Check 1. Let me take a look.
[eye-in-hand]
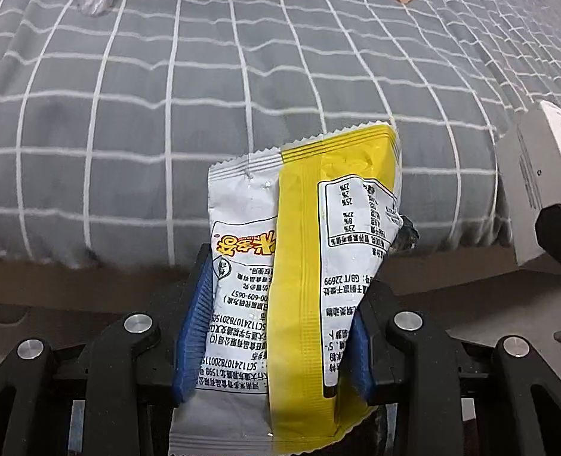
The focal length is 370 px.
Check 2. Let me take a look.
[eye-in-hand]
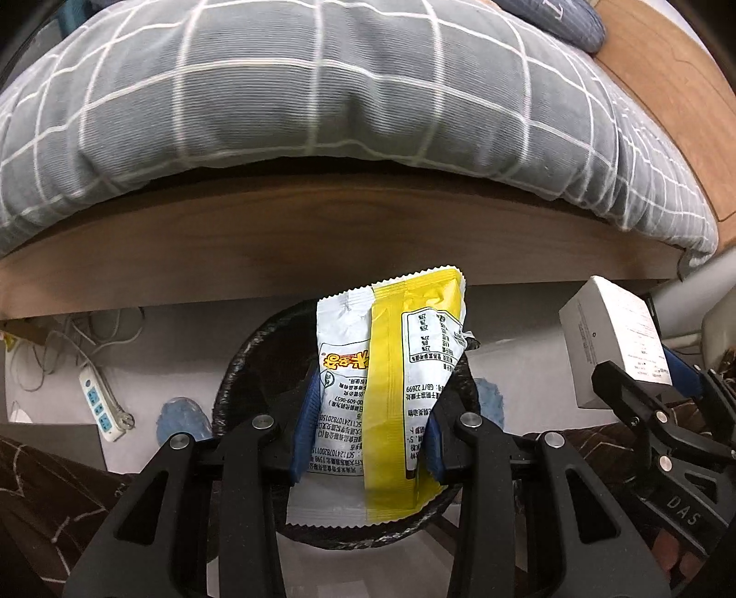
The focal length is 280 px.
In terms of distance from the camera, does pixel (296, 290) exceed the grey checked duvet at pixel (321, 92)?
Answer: Yep
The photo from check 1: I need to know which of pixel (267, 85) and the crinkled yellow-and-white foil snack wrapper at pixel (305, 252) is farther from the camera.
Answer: Pixel (267, 85)
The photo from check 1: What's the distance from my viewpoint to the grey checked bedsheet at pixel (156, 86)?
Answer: 20.7 centimeters
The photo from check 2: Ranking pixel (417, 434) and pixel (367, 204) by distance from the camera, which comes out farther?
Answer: Pixel (367, 204)
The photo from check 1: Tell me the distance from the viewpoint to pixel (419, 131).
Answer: 23.4 centimeters
